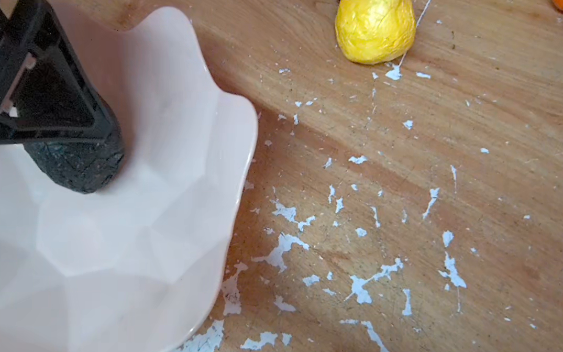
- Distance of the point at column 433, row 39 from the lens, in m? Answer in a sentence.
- The distance from the camera to the point at column 433, row 39 is 0.303 m.
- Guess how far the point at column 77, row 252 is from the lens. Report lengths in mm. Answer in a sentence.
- The point at column 77, row 252 sits 224 mm from the camera.
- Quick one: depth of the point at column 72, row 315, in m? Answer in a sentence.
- The point at column 72, row 315 appears at a camera distance of 0.196 m.
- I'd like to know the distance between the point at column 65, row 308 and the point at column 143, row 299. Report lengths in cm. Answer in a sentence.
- The real-world distance between the point at column 65, row 308 and the point at column 143, row 299 is approximately 5.7 cm.
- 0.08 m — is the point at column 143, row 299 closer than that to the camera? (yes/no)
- no
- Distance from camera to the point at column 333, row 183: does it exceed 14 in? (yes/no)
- no
